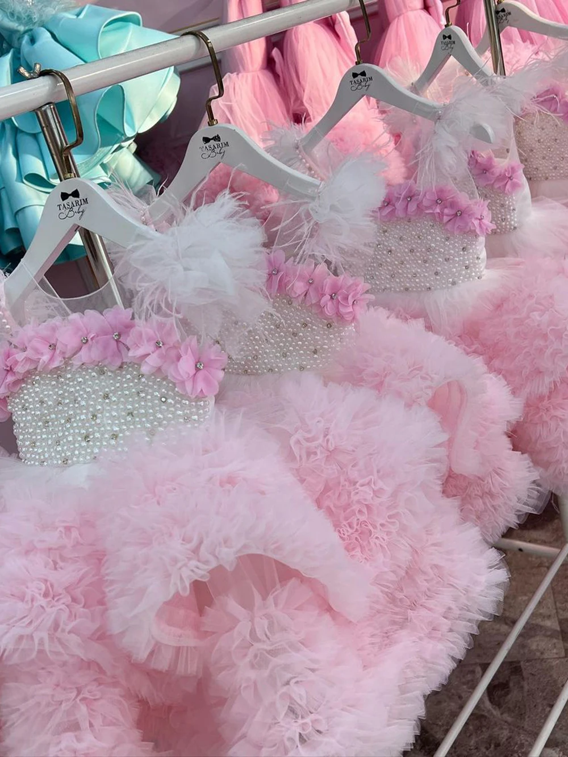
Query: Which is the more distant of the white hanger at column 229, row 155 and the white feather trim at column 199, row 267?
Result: the white hanger
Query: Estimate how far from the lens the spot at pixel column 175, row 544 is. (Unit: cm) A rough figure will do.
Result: 112 cm
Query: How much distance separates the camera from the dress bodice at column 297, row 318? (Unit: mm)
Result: 1422 mm
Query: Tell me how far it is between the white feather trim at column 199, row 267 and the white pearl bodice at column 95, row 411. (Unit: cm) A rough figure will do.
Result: 22 cm
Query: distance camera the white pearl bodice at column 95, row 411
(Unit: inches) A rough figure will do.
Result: 50 in
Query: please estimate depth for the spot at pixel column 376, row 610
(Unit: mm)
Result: 1268 mm
